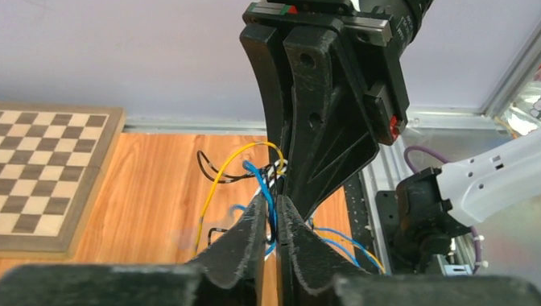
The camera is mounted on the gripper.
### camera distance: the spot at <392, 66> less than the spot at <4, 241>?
Yep.

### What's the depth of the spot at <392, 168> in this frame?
61.3 cm.

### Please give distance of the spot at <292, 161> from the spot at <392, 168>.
46.6 cm.

